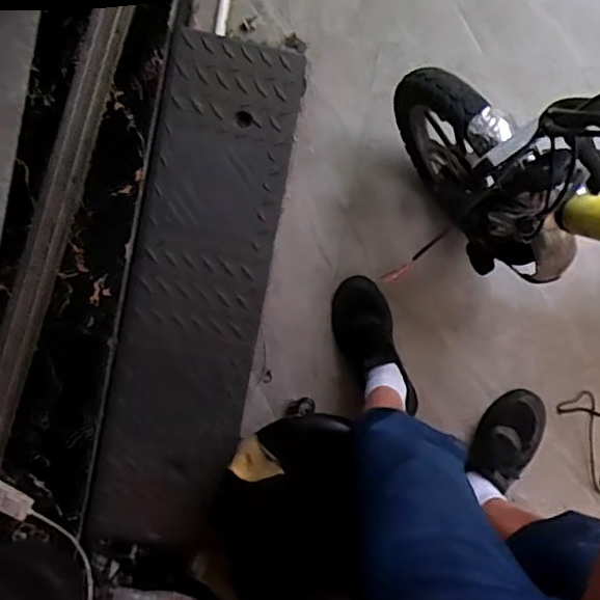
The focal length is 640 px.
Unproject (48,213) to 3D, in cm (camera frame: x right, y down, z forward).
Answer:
(-48.9, -16.8, 124.7)

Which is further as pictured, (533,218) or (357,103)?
(357,103)

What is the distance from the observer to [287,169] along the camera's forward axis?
1.257m

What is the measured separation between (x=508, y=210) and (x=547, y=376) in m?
0.483

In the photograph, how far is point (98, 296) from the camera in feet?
4.042

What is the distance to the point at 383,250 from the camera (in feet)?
4.054

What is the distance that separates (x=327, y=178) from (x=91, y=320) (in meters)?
0.529

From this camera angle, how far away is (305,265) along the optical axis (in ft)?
4.117

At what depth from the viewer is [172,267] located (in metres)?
1.234

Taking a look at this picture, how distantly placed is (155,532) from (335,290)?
0.596 meters

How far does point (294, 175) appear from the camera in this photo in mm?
1250

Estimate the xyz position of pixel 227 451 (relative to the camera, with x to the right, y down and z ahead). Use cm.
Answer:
(-14.3, 29.8, 126.9)

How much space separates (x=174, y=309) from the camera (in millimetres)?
1234

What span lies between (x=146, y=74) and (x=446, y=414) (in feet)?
2.842

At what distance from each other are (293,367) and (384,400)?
0.788 feet

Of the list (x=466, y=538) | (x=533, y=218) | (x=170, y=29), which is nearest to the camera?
(x=466, y=538)

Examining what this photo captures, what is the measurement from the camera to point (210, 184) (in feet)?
4.082

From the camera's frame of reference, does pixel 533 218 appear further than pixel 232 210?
No

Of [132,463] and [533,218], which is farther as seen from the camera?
[132,463]

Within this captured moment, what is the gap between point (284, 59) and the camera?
4.090ft

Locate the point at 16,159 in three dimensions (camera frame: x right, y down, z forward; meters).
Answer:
(-0.548, -0.272, 1.240)

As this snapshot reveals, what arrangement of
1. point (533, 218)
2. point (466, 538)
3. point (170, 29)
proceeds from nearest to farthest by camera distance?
point (466, 538) → point (533, 218) → point (170, 29)
